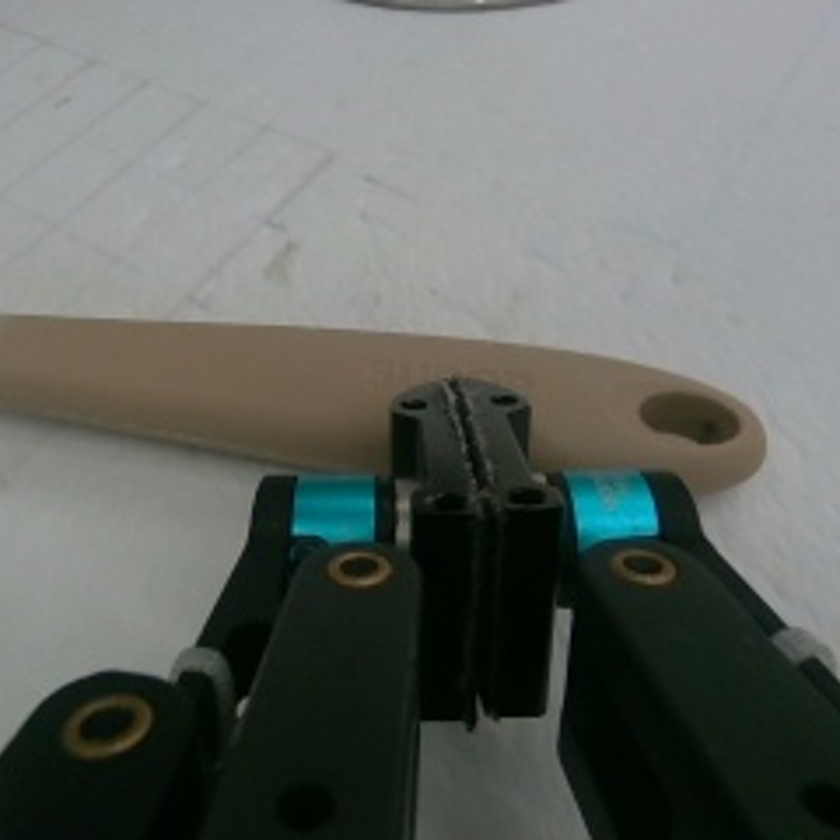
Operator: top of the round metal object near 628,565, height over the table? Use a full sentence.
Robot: Measured up from the table, the highest point of the round metal object near 628,565 is at 31 mm.
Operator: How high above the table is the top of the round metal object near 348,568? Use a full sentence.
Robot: The top of the round metal object near 348,568 is 34 mm above the table.
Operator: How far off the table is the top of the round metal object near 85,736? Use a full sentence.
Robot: The top of the round metal object near 85,736 is 44 mm above the table.
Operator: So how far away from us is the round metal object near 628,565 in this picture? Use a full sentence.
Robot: The distance between the lens and the round metal object near 628,565 is 79 mm.
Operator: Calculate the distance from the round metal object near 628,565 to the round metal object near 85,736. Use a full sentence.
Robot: The distance of the round metal object near 628,565 from the round metal object near 85,736 is about 54 mm.
